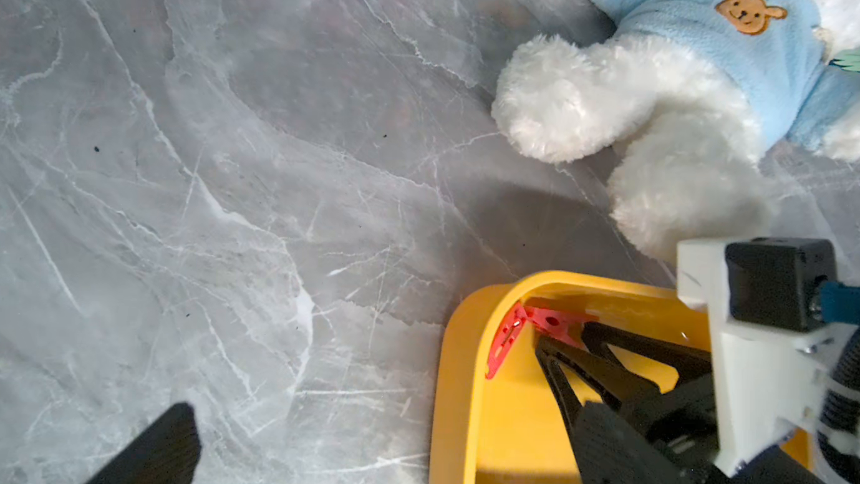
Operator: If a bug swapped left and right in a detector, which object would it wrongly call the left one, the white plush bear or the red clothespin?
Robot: the white plush bear
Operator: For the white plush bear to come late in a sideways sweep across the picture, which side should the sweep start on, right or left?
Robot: left
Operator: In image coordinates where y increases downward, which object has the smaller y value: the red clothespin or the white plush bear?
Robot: the white plush bear
